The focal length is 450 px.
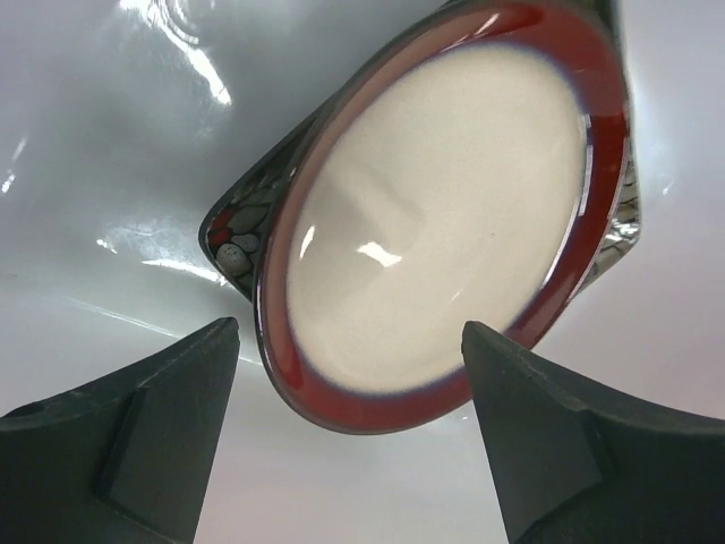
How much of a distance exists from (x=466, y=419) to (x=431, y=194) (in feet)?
0.762

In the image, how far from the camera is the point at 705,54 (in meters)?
0.226

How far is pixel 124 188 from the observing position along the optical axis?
0.530 feet

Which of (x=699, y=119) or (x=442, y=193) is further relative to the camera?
(x=699, y=119)

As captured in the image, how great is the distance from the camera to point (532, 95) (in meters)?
0.177

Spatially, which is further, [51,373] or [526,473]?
[51,373]

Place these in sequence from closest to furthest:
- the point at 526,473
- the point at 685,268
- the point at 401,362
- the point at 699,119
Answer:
1. the point at 526,473
2. the point at 401,362
3. the point at 699,119
4. the point at 685,268

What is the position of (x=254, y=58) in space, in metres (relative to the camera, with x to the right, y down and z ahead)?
(-0.035, -0.077, 0.157)

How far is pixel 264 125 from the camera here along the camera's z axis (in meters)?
0.170

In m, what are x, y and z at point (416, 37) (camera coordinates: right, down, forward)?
(0.019, -0.072, 0.133)

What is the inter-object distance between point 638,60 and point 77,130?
258 mm

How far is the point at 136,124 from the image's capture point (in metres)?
0.152

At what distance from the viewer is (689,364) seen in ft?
0.904

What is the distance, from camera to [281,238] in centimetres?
14.5

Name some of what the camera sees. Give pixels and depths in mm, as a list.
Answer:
- black square plate (235, 222): 156 mm
- plastic bin (102, 125): 148 mm
- dark-rimmed glossy plate (442, 228): 193 mm

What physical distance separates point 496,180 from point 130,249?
0.507 feet

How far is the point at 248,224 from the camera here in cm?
15.9

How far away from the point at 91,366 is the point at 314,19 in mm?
170
